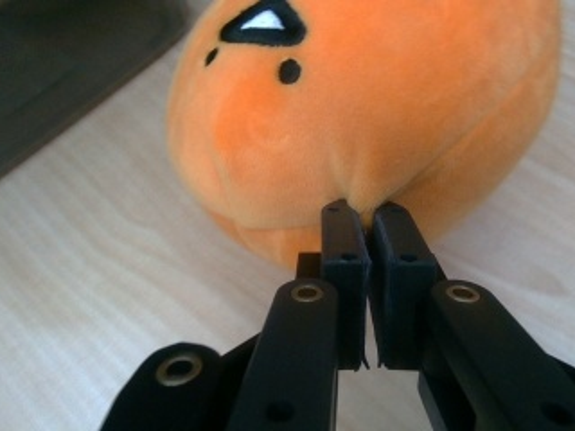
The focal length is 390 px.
**Depth of the spot at x=9, y=264 from the viewer? I need it in cm. Number only.**
18.6

**Please report the distance between the lens and the spot at x=153, y=311. I need it in cm. Number only.**
16.8

**Does the camera see the spot at x=168, y=29 at a greater distance than the spot at x=385, y=381?**
yes

**what depth is the spot at x=108, y=250 at
I need it in cm. Number only.**
18.3

